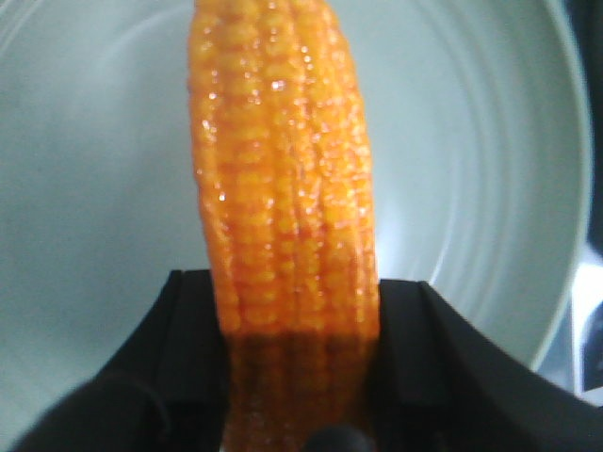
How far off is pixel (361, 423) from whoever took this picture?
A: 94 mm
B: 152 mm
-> A
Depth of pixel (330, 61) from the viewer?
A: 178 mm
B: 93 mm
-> B
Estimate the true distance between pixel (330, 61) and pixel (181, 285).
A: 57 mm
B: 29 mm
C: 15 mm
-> A
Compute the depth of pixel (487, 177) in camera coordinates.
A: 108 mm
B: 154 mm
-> B
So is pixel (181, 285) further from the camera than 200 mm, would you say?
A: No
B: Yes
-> A
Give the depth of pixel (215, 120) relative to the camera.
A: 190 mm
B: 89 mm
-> B
